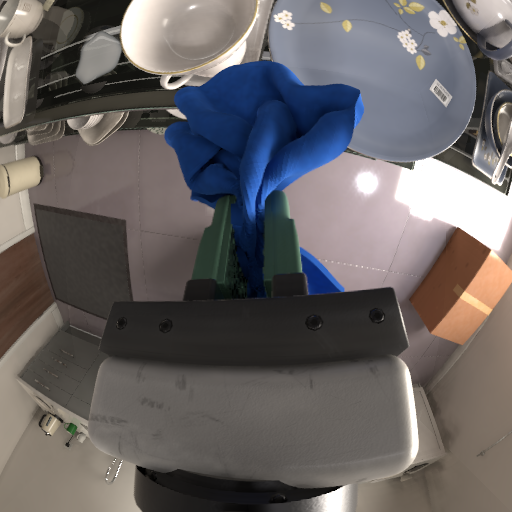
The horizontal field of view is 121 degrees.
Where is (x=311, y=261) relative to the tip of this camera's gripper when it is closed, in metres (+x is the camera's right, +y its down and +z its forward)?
(0.034, 0.022, 0.015)

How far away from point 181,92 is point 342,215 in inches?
49.91

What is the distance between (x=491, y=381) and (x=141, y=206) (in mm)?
2979

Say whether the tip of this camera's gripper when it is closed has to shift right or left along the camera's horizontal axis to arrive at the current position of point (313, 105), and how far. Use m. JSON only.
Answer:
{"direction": "right", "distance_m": 0.027}

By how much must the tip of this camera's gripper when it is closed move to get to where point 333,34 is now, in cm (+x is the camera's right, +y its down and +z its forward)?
(8.7, -23.0, 5.1)

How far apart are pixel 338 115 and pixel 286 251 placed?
0.063 meters

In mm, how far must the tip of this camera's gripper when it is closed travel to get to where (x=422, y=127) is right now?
259

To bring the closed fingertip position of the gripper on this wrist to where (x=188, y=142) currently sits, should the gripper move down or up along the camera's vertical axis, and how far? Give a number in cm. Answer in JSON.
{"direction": "up", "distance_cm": 3.9}

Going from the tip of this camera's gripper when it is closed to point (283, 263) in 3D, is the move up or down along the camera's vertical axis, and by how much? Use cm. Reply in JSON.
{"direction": "down", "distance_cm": 2.2}

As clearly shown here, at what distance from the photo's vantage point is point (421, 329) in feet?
5.216

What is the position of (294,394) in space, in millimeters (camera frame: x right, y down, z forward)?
(9, 32, 50)

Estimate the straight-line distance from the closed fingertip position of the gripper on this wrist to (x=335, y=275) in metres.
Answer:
1.403

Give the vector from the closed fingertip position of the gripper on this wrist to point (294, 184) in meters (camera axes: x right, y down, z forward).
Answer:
(0.201, -0.354, 1.087)

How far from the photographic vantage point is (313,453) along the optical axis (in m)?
0.040

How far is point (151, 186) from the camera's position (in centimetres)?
128.5

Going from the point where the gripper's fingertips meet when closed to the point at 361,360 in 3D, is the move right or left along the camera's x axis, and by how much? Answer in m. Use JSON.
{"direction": "right", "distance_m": 0.027}

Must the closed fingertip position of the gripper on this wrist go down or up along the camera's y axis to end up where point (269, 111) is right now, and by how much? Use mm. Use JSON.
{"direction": "up", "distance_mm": 49}

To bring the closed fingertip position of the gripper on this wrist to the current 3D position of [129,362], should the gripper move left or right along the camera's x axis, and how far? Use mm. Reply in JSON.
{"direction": "left", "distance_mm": 39}

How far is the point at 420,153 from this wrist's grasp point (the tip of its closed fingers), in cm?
24.1

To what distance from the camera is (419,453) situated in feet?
3.982
